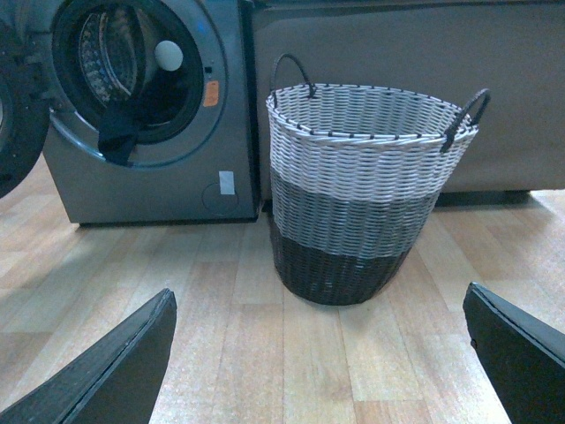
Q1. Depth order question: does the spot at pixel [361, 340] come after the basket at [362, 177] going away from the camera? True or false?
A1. true

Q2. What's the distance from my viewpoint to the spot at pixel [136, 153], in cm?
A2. 95.4 cm

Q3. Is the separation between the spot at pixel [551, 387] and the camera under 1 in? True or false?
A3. false

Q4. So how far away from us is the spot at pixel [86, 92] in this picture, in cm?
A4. 88.3 cm

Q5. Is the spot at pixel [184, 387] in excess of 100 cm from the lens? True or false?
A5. false

